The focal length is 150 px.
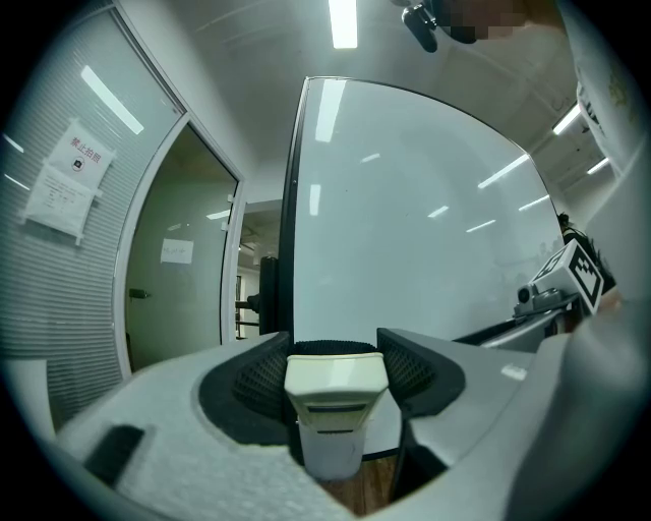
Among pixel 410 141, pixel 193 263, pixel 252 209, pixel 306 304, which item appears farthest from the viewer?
pixel 252 209

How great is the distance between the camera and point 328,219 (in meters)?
0.198

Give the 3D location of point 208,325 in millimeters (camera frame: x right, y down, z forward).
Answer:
(-1091, 601, 1128)

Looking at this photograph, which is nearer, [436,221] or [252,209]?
[436,221]

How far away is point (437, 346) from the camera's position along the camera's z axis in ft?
0.179

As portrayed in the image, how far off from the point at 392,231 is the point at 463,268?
5.25 inches

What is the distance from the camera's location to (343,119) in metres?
0.241

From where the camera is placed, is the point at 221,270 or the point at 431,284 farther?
the point at 221,270

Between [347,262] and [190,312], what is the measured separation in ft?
4.823

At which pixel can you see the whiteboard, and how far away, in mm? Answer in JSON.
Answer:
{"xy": [408, 223], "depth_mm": 202}

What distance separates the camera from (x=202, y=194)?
1.086 metres

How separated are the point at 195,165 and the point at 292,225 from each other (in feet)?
4.931

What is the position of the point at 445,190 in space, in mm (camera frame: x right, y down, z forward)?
(205, -120, 218)

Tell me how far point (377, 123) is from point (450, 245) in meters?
0.274

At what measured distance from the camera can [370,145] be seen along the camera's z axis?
22.9 cm

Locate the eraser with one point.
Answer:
(334, 406)

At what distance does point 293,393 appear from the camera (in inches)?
2.13

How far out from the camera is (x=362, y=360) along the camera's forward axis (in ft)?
0.215

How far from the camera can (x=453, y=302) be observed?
183mm
